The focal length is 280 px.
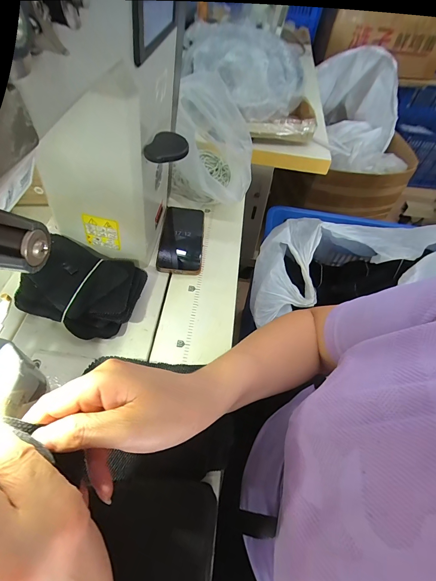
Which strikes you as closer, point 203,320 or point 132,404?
point 132,404

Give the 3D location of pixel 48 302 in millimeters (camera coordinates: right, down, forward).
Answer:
(-213, 15, 351)

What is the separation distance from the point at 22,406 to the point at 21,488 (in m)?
0.090

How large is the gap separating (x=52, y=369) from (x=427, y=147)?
88.33 inches

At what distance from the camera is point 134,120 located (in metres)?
0.276

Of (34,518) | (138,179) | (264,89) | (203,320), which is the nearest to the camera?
(34,518)

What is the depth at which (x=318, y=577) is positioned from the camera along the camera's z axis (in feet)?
0.552

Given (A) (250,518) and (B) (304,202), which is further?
(B) (304,202)

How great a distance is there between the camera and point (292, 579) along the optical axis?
179mm

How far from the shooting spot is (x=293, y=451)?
228mm

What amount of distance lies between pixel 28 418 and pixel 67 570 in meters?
0.088

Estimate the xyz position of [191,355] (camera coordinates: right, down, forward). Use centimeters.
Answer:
(-3.7, 9.3, 39.7)

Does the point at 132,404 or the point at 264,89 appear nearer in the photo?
the point at 132,404

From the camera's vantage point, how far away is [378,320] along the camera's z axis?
25.6 centimetres

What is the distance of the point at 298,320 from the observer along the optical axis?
34.0 centimetres

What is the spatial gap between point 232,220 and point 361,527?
0.480 m

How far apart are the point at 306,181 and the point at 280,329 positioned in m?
0.894

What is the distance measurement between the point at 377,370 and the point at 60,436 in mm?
224

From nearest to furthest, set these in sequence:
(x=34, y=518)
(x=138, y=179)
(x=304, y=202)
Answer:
(x=34, y=518) → (x=138, y=179) → (x=304, y=202)

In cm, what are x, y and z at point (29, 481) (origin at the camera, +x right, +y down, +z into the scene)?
(-8.9, 9.0, 13.2)

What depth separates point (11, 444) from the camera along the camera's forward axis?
0.148 meters

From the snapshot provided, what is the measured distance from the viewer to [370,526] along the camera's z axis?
16.8cm

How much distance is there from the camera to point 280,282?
0.621m
